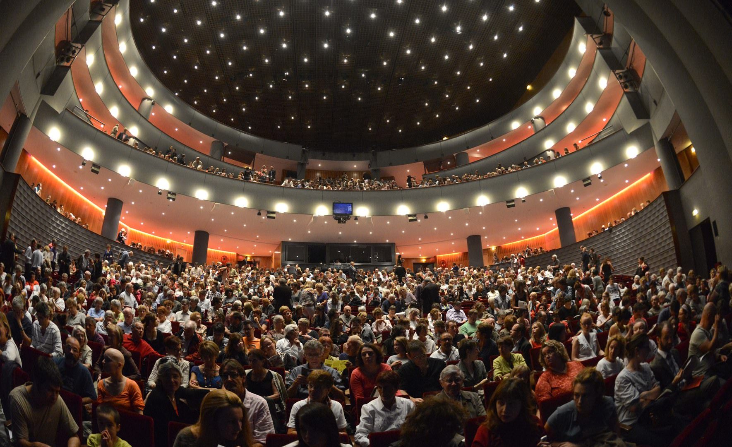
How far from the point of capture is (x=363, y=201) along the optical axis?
2053 centimetres

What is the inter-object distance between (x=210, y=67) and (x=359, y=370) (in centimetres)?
2139

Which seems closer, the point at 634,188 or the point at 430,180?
the point at 634,188

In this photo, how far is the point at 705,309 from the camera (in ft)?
13.4

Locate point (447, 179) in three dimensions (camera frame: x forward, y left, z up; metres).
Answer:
(21.36, -3.95, 2.11)

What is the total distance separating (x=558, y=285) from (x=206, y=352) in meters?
7.73

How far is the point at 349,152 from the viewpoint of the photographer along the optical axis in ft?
90.2

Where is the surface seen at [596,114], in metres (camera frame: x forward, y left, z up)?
(18.56, -9.72, 4.61)

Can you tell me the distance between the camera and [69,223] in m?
13.7

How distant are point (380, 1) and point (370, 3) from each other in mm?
436

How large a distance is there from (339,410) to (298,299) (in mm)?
6517

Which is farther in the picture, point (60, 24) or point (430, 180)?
point (430, 180)

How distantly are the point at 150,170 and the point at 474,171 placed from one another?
15.5 m

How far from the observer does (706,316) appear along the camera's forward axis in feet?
13.4

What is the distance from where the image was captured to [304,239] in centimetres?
2266

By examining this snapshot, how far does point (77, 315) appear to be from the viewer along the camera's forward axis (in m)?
6.25

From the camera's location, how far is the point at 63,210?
15.4m

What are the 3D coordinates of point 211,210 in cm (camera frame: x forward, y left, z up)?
(1911, 669, 58)

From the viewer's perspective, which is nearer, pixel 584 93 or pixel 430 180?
pixel 584 93

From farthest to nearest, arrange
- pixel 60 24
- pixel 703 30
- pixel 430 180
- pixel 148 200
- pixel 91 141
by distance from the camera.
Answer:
1. pixel 430 180
2. pixel 148 200
3. pixel 91 141
4. pixel 60 24
5. pixel 703 30

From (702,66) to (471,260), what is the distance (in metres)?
16.1

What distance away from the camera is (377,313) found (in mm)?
7348

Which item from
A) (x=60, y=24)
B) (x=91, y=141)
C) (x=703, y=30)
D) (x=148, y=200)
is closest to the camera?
(x=703, y=30)
